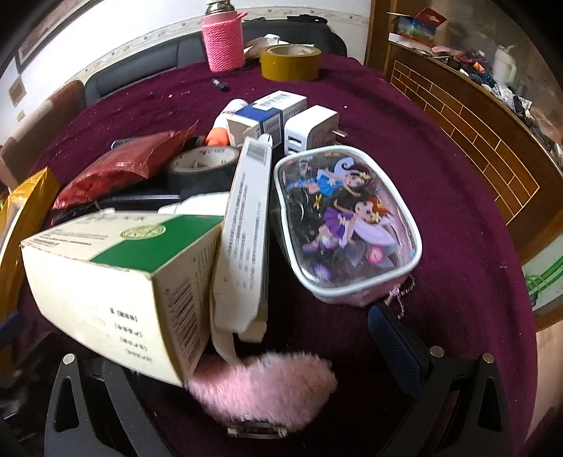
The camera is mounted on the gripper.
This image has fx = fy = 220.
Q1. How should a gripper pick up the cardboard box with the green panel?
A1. Grip opposite sides gently, without crushing it.

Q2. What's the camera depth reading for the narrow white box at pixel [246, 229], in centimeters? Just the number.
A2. 9.8

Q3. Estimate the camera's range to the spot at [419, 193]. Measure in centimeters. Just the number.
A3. 15.7

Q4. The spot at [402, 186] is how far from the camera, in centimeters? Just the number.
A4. 16.0

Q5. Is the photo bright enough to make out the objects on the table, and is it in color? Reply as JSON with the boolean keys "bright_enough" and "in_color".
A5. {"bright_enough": true, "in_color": true}

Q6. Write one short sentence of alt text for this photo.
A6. Boxes, tape rolls and other small items lie cluttered on a dark purple tablecloth, with black gripper fingers in the foreground.

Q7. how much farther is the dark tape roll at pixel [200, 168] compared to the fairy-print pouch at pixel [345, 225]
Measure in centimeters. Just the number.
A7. 2.4

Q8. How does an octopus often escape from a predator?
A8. It often squirts a cloud of ink and jets away.

